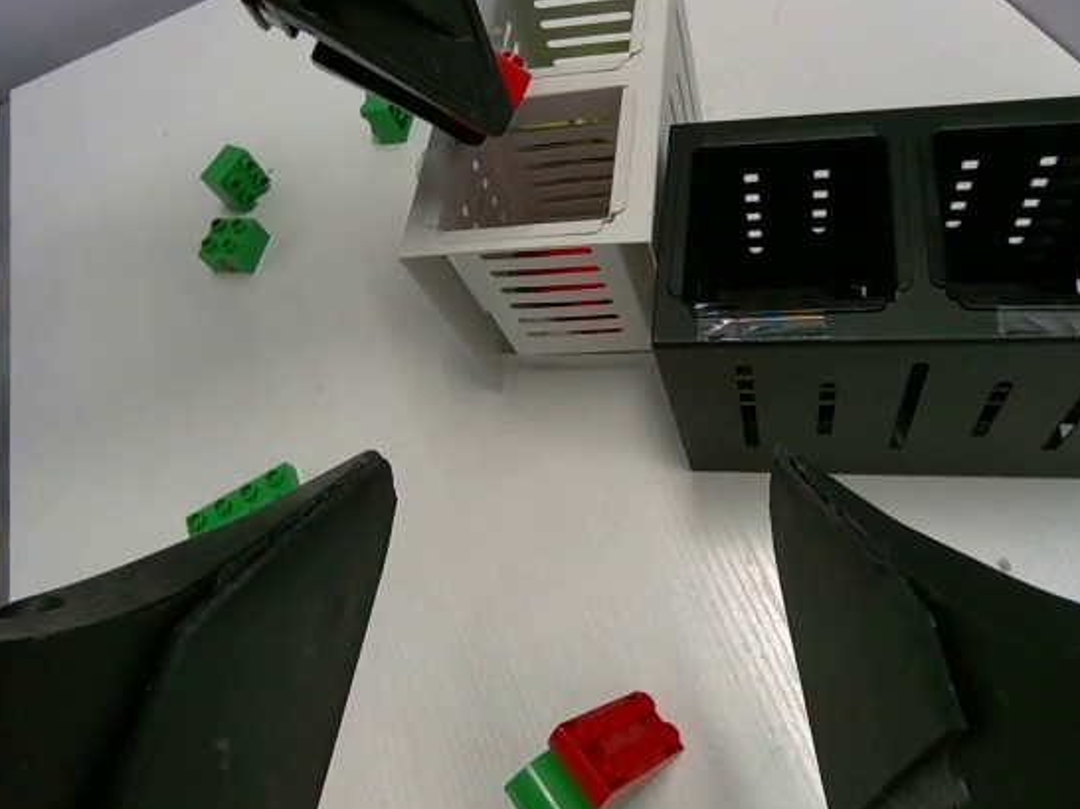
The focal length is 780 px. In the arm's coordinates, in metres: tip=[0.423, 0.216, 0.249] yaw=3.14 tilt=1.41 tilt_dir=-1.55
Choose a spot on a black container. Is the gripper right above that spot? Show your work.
Black container: at (1037, 319)
Spot straight below the gripper: (686, 677)
Offset right in the picture ≈ 0.132 m
Offset up in the picture ≈ 0.085 m
Picture right, in the arm's axes = (cos(yaw), sin(yaw)) = (cos(3.14), sin(3.14)) = (-1.000, 0.002)
Picture up, in the arm's axes = (-sin(yaw), cos(yaw)) = (-0.002, -1.000)
Move = offset right × picture right + offset up × picture up = 0.132 × (-1.000, 0.002) + 0.085 × (-0.002, -1.000) = (-0.132, -0.085) m
New position = tip + move = (0.423, 0.216) + (-0.132, -0.085) = (0.291, 0.131) m
Length of the move = √((-0.132)² + (-0.085)²) = 0.157 m
Lined up (within 0.02 m)? 0.157 ≥ 0.02, so no
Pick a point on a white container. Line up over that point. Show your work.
White container: at (527, 240)
Spot straight below the gripper: (686, 677)
Offset right in the picture ≈ -0.045 m
Offset up in the picture ≈ 0.145 m
Picture right, in the arm's axes = (cos(yaw), sin(yaw)) = (cos(3.14), sin(3.14)) = (-1.000, 0.002)
Picture up, in the arm's axes = (-sin(yaw), cos(yaw)) = (-0.002, -1.000)
Move = offset right × picture right + offset up × picture up = -0.045 × (-1.000, 0.002) + 0.145 × (-0.002, -1.000) = (0.045, -0.145) m
New position = tip + move = (0.423, 0.216) + (0.045, -0.145) = (0.468, 0.071) m
Length of the move = √(0.045² + (-0.145)²) = 0.152 m
Already lined up (within 0.02 m)? 0.152 ≥ 0.02, so no
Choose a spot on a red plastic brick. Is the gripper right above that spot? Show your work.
Red plastic brick: at (620, 740)
Spot straight below the gripper: (686, 677)
Offset right in the picture ≈ -0.024 m
Offset up in the picture ≈ -0.029 m
Picture right, in the arm's axes = (cos(yaw), sin(yaw)) = (cos(3.14), sin(3.14)) = (-1.000, 0.002)
Picture up, in the arm's axes = (-sin(yaw), cos(yaw)) = (-0.002, -1.000)
Move = offset right × picture right + offset up × picture up = -0.024 × (-1.000, 0.002) + (-0.029) × (-0.002, -1.000) = (0.024, 0.029) m
New position = tip + move = (0.423, 0.216) + (0.024, 0.029) = (0.447, 0.245) m
Length of the move = √(0.024² + 0.029²) = 0.038 m
Lined up (within 0.02 m)? 0.038 ≥ 0.02, so no
